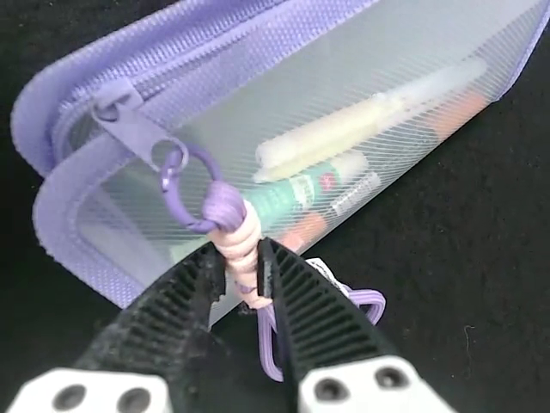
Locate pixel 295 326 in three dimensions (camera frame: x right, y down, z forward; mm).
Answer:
(6, 31, 97)

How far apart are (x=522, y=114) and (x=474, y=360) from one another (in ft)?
0.540

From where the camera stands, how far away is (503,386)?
0.246 m

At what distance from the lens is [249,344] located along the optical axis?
0.730 ft

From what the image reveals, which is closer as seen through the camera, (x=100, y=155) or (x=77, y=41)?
(x=100, y=155)

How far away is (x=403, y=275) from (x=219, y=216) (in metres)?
0.158

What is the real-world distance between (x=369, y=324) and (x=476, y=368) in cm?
19.5

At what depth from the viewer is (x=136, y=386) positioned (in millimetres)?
76

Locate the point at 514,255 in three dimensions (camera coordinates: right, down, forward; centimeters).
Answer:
(15.8, 3.4, 25.3)

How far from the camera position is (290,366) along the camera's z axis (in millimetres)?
88

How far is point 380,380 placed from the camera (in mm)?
79

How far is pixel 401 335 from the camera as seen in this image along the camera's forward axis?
0.783 ft

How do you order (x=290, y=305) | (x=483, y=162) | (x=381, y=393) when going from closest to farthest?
(x=381, y=393), (x=290, y=305), (x=483, y=162)

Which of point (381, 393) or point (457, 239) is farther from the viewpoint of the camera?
point (457, 239)

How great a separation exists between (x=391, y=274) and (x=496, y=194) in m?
0.089

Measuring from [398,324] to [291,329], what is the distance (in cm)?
16.6

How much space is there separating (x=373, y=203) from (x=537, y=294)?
12.8 centimetres

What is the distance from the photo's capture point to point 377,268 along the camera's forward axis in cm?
23.5

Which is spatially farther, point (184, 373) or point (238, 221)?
point (238, 221)

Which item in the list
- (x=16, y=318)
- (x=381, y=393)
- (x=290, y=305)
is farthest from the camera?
(x=16, y=318)

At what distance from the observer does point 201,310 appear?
0.347 feet

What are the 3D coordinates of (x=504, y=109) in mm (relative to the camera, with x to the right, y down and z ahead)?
(158, -62, 263)

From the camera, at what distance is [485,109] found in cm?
26.1
